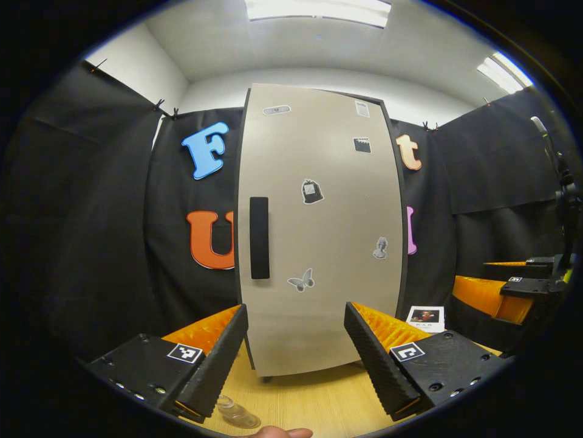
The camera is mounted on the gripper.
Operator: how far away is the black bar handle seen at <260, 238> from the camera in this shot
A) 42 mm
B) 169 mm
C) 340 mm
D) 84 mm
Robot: C
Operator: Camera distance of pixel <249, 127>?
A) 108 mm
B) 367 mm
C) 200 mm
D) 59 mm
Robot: B
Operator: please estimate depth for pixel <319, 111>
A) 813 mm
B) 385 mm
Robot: B
